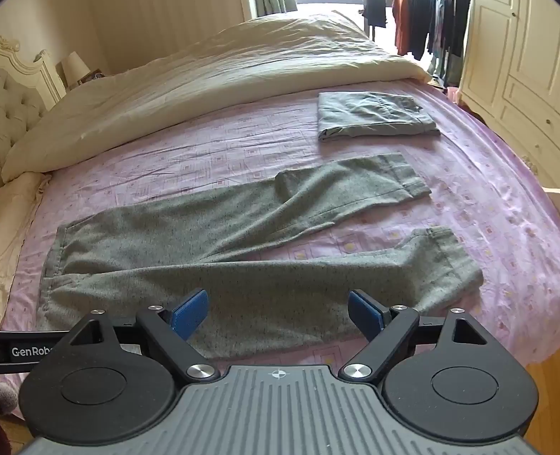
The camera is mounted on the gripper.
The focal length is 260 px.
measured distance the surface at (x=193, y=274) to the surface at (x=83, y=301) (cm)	24.6
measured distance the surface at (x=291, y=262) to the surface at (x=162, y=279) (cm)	21.5
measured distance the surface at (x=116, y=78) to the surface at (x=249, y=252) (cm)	133.1
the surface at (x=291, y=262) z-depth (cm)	37.5
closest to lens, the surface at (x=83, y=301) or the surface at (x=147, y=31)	surface at (x=83, y=301)
